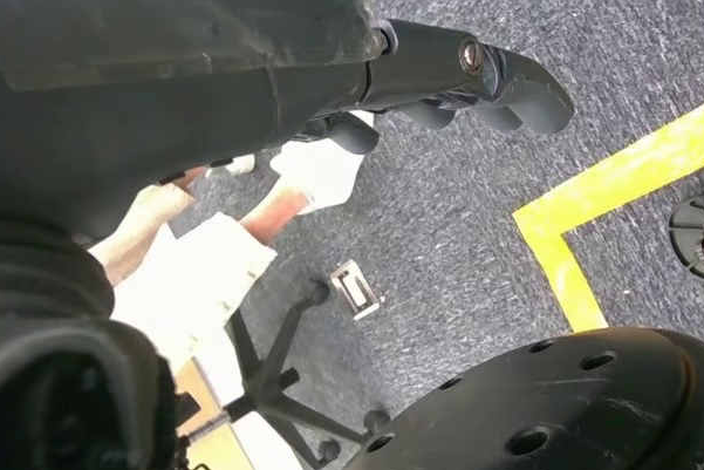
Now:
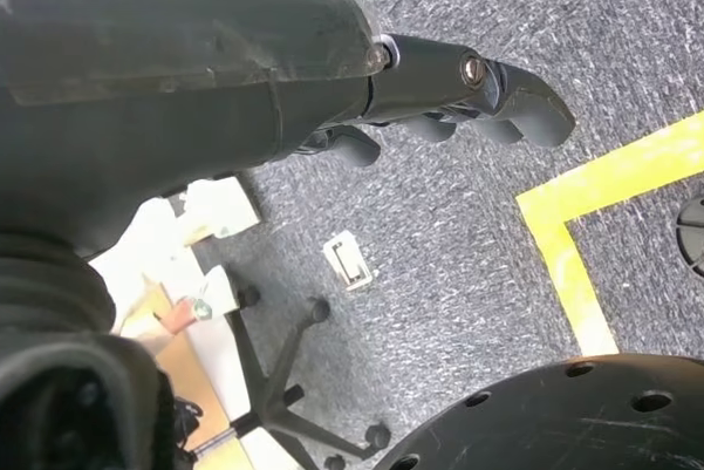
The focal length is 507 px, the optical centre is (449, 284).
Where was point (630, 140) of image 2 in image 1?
[617, 149]
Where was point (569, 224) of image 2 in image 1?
[566, 236]
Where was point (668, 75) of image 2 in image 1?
[647, 84]
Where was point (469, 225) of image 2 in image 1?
[469, 245]
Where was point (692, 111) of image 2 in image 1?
[674, 117]
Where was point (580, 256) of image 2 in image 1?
[579, 266]
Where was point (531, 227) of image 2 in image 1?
[529, 242]
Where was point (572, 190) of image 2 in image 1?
[565, 202]
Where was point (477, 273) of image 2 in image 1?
[480, 292]
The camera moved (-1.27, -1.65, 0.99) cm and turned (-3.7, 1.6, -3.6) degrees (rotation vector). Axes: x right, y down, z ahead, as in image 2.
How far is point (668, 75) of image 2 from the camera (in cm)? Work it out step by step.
In image 1: (647, 84)
Lens distortion: small
Corrected for the turn = (647, 84) rotated by (3.7, -1.6, 3.6) degrees = (649, 60)
Disparity in x = 649 − 668 = -19 px
Pixels from centre = 649 − 449 = 200 px
Depth = (focal length × move right − pixels from centre × move ahead) ÷ disparity = (507 × (-1.27) − 200 × 0.99) ÷ (-19) = (-643.89 − 198) ÷ (-19) = -841.89 ÷ (-19) = 44.3 cm
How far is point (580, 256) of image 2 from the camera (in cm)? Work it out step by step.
In image 1: (579, 266)
Lens distortion: small
Corrected for the turn = (579, 266) rotated by (3.7, -1.6, 3.6) degrees = (566, 241)
Disparity in y = 241 − 256 = -15 px
Pixels from centre = 241 − 284 = -43 px
Depth = (focal length × move down − pixels from centre × move ahead) ÷ disparity = (507 × (-1.65) − (-43) × 0.99) ÷ (-15) = (-836.55 − (-42.57)) ÷ (-15) = -793.98 ÷ (-15) = 52.9 cm
